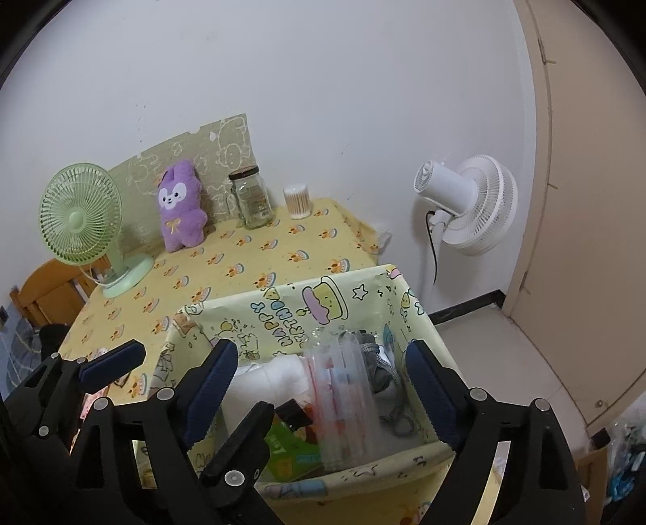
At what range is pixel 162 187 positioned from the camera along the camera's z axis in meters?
0.52

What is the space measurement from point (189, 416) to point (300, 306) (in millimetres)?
148

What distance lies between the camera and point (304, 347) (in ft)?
0.76

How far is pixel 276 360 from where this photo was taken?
0.709ft

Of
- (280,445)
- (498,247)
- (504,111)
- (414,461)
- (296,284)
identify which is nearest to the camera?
(414,461)

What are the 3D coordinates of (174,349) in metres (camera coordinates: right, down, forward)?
(-0.116, 0.058, 0.168)

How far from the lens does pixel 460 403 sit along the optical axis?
0.213 ft

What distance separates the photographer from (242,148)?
0.56 meters

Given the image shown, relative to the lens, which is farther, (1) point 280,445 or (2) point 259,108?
(2) point 259,108

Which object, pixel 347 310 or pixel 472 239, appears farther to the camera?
pixel 472 239

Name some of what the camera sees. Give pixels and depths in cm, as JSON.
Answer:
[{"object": "box", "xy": [283, 311], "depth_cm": 20.8}]

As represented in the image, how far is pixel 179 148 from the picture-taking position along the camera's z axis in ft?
1.70

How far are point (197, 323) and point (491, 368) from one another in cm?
117.2

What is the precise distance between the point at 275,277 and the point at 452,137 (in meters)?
0.69

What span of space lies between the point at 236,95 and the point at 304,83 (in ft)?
0.57

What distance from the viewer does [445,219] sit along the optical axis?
0.59m

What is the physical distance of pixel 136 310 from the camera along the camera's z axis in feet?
1.25

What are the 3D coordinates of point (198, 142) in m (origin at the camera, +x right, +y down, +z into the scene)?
(-0.318, -0.350, 0.523)
